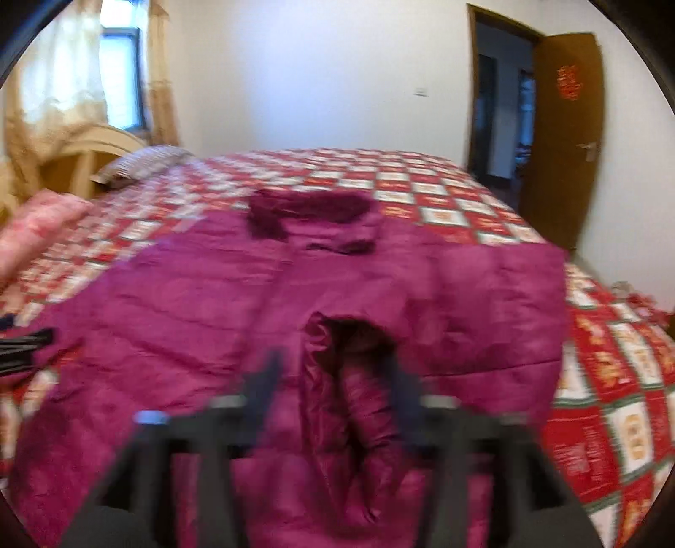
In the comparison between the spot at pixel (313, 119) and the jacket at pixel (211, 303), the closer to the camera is the jacket at pixel (211, 303).
